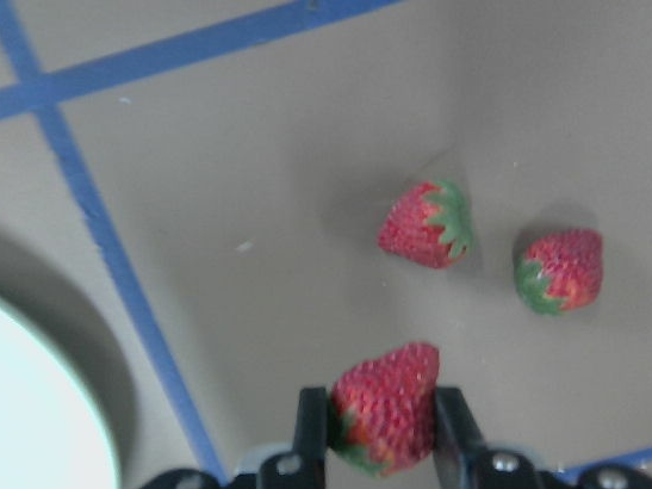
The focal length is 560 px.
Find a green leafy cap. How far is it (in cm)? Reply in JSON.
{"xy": [361, 457], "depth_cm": 14.4}
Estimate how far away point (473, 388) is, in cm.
25.9
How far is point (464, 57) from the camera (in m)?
0.199
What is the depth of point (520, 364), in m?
0.256
